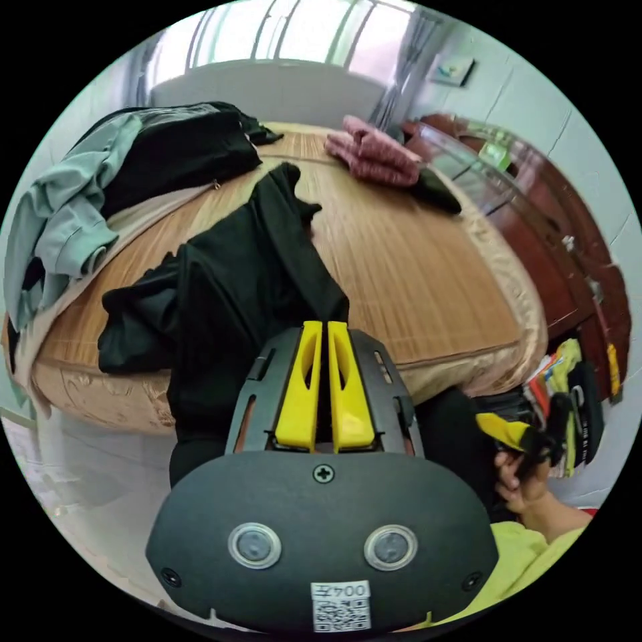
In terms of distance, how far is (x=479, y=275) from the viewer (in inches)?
17.85

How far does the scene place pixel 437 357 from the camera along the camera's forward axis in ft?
0.905

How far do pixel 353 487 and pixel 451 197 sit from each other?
95.1cm

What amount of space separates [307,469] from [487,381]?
46.0 cm

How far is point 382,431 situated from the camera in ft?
0.204

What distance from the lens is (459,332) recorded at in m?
0.315

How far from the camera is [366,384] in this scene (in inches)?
3.17

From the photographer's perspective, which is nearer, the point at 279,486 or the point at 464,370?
the point at 279,486

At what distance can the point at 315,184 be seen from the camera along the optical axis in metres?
0.431

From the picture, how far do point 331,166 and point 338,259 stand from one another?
19.39 inches

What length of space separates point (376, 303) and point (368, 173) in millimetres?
523

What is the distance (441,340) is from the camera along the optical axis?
29.4cm

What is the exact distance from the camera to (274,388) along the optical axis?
7.7 centimetres

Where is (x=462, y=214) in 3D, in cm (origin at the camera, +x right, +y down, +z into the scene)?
(63.8, -51.2, 62.5)

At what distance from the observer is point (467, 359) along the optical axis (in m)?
0.291

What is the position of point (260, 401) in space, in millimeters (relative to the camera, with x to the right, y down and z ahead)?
(-26, 31, 71)

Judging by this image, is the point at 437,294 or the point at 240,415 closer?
the point at 240,415

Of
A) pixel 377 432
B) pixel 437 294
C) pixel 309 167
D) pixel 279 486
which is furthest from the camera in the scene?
pixel 309 167

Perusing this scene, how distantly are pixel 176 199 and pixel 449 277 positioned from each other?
667mm

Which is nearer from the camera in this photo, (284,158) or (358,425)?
(358,425)

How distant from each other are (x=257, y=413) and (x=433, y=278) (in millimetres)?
426

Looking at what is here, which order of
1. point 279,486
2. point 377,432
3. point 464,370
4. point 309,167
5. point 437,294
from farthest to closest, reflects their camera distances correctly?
1. point 309,167
2. point 437,294
3. point 464,370
4. point 377,432
5. point 279,486

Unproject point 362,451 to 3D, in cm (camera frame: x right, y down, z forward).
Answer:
(1.4, 4.6, 6.0)
